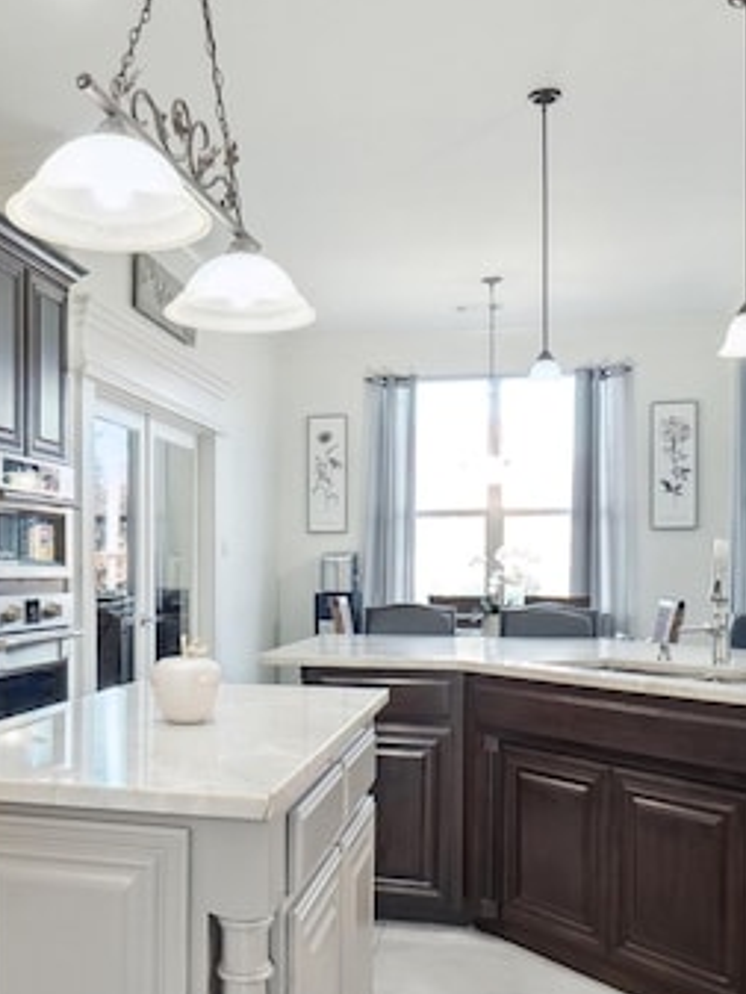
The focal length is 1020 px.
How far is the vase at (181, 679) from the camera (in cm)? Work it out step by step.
Edge pixels: (186, 645), (186, 725)
Physical size ≈ 16.0 cm
Size in pixels = 725 - 645 = 80 px
Distance = focal length · physical size / size in pixels = 1020 · 16.0 / 80 = 204.0 cm
